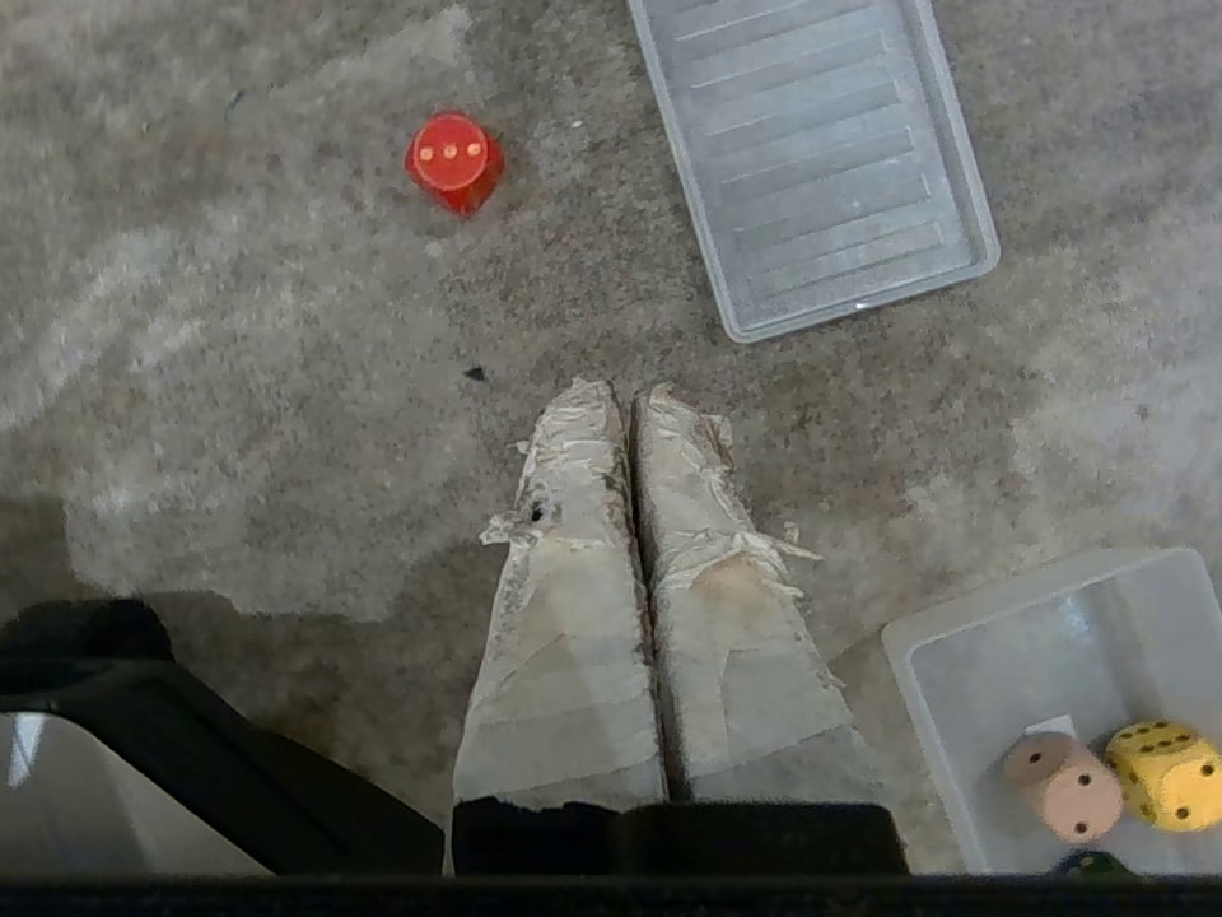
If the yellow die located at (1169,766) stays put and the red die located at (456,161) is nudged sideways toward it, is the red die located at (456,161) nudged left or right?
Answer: right
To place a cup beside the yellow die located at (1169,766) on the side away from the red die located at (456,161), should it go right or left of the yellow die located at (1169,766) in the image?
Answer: right
